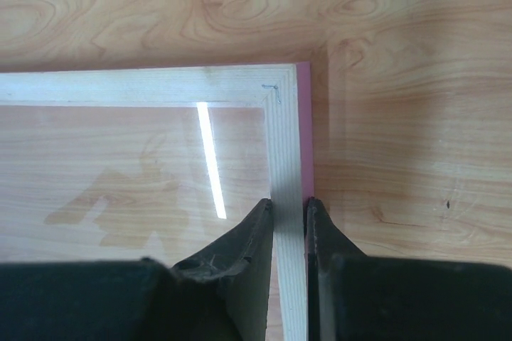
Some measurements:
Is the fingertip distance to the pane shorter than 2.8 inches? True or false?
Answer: False.
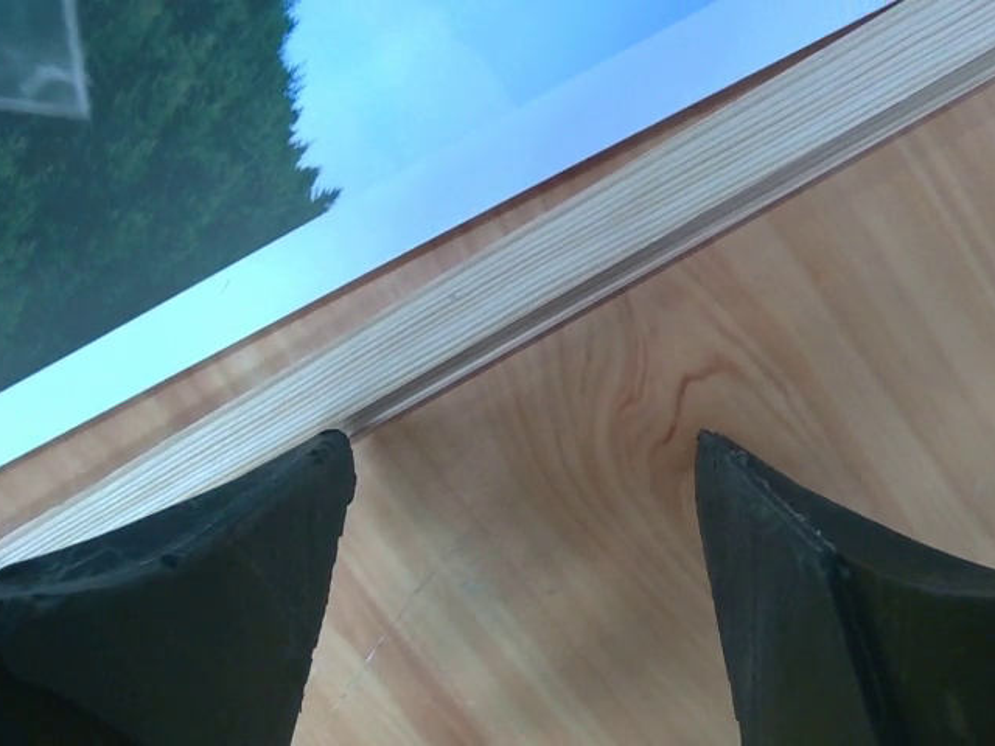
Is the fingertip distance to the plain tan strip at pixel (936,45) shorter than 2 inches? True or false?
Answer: False.
